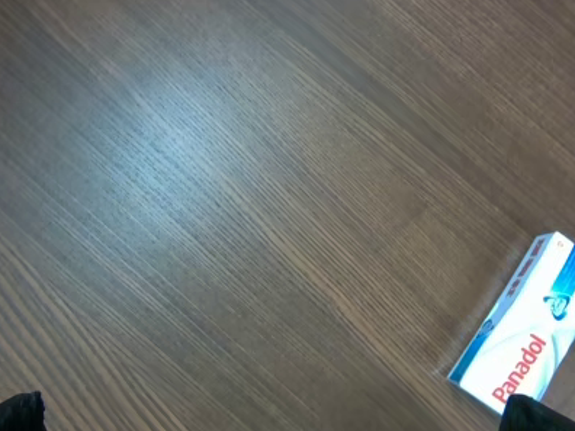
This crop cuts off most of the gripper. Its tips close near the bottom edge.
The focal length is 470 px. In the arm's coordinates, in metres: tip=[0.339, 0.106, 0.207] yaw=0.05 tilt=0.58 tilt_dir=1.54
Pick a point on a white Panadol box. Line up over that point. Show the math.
White Panadol box: pixel (562, 280)
Where the gripper would land: (255, 341)
Gap right in the picture ≈ 0.196 m
Gap up in the picture ≈ 0.041 m
Picture right, in the arm's axes = (cos(yaw), sin(yaw)) = (cos(0.05), sin(0.05)) = (0.999, 0.050)
Picture up, in the arm's axes = (-sin(yaw), cos(yaw)) = (-0.050, 0.999)
Move = gap right · picture right + gap up · picture up = 0.196 · (0.999, 0.050) + 0.041 · (-0.050, 0.999) = (0.194, 0.051) m
Goal = tip + move = (0.339, 0.106) + (0.194, 0.051) = (0.533, 0.157) m
Length of the move = √(0.194² + 0.051²) = 0.201 m
Lined up to begin with (within 0.02 m)? 0.201 ≥ 0.02, so no
